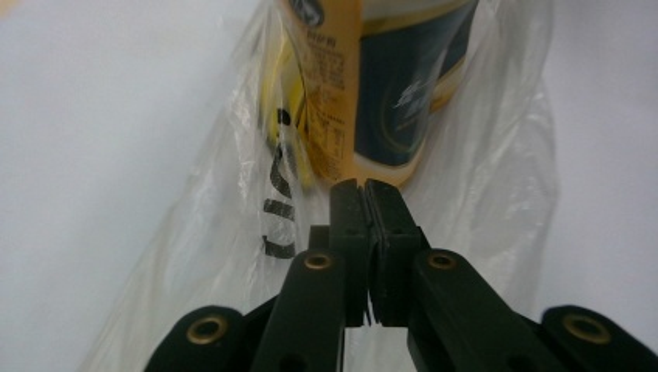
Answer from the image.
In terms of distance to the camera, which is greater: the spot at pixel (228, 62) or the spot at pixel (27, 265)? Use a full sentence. As for the spot at pixel (228, 62) and the spot at pixel (27, 265), the farther away is the spot at pixel (228, 62).
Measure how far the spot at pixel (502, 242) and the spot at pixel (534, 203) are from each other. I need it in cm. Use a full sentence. The spot at pixel (502, 242) and the spot at pixel (534, 203) are 3.0 cm apart.
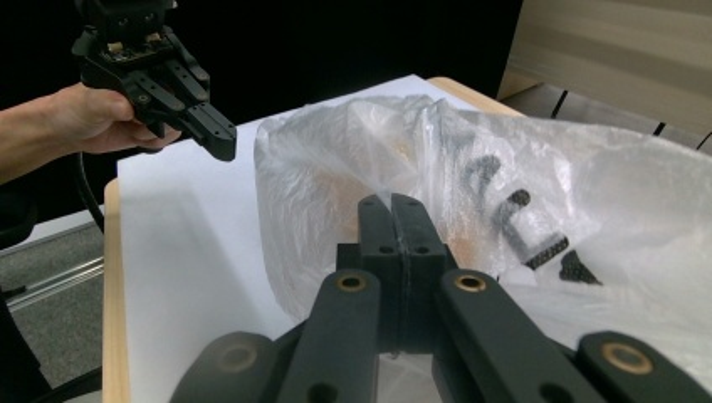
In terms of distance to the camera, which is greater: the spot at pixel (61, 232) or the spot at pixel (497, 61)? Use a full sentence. As for the spot at pixel (61, 232) and the spot at pixel (497, 61), the farther away is the spot at pixel (61, 232).
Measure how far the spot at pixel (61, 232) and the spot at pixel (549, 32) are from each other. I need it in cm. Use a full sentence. The spot at pixel (61, 232) and the spot at pixel (549, 32) are 227.3 cm apart.
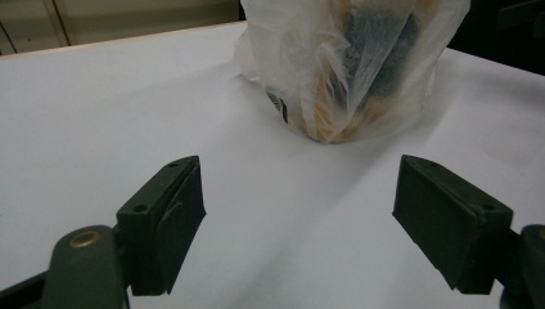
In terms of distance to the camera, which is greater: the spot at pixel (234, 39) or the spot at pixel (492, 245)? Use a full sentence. As for the spot at pixel (234, 39) and the spot at pixel (492, 245), the farther away is the spot at pixel (234, 39).
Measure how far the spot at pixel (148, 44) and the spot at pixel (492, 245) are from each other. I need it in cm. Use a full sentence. The spot at pixel (148, 44) and the spot at pixel (492, 245) are 43.3 cm apart.
